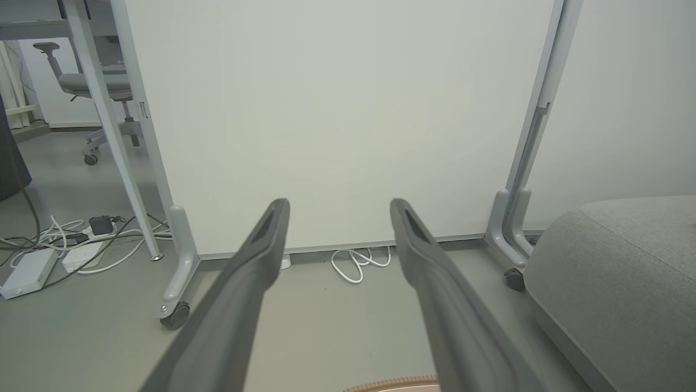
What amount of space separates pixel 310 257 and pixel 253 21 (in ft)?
2.242

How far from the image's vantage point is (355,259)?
87.5 cm

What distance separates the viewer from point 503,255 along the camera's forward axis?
2.702 ft

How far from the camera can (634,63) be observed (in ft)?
2.292

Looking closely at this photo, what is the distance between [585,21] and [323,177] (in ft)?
2.556

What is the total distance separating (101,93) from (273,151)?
0.515 meters

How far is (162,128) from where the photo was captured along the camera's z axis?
24.50 inches

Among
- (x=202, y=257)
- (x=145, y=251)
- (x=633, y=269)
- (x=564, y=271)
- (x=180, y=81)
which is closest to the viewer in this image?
(x=633, y=269)

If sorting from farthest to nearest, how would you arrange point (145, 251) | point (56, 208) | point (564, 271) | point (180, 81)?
point (56, 208), point (145, 251), point (180, 81), point (564, 271)

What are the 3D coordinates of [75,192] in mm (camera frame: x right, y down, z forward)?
(-1517, 31, 1406)

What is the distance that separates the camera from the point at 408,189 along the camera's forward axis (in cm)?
78.1

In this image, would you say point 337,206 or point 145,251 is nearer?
point 337,206

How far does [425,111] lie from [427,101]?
26 mm

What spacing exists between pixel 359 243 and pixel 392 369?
35.7 centimetres

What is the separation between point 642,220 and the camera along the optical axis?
17.68 inches

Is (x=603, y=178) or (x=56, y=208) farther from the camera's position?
(x=56, y=208)

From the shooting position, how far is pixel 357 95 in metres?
0.648

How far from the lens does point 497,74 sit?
0.670 meters

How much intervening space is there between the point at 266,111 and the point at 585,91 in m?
0.871

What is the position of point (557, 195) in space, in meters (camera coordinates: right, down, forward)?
(0.698, 0.027, 0.868)

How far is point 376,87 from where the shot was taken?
2.121 feet

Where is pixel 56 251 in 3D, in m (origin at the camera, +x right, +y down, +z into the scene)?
(-1.014, 0.224, 0.867)
